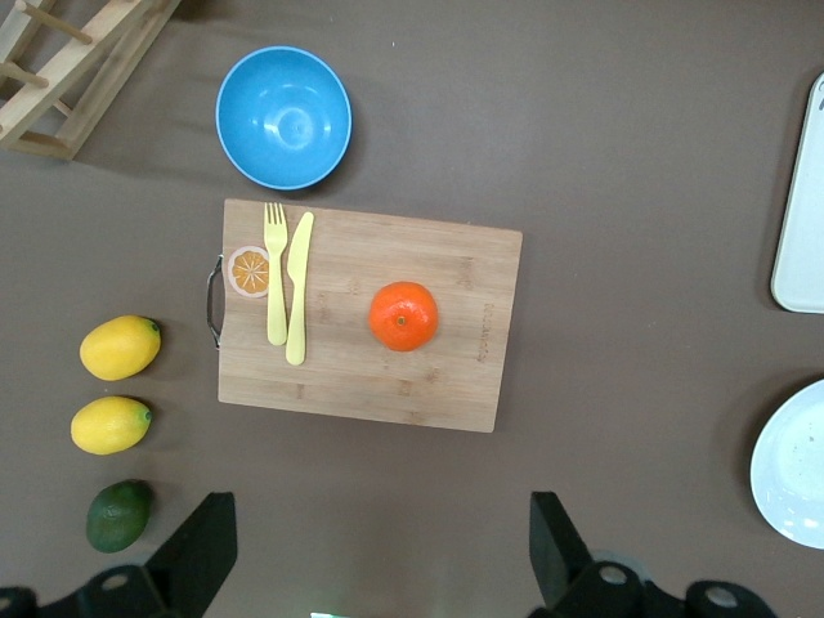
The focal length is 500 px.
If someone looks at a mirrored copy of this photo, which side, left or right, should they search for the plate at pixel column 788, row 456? left
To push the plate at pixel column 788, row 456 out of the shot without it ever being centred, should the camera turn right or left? left
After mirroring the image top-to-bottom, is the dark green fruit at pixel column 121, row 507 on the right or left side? left
